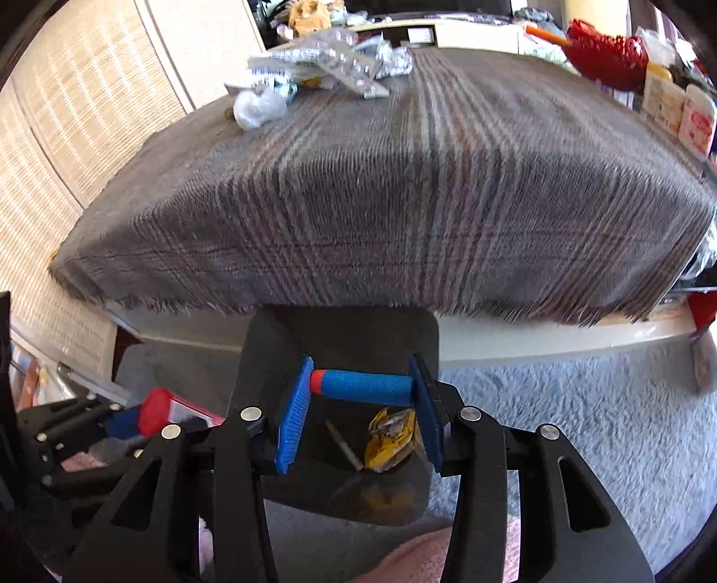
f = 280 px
lens-to-pixel <538, 129> distance (m): 0.123
direct distance pixel <179, 364>–pixel <561, 371> (m): 0.796
shallower of pixel <561, 371> and pixel <179, 364>: pixel <561, 371>
line length pixel <169, 109> to pixel <538, 129> (m): 0.953
pixel <334, 170> z distance from camera (m): 0.137
how much farther pixel <169, 109> is than pixel <165, 132> (m): 0.085
pixel <343, 423> z distance from camera (m): 0.401
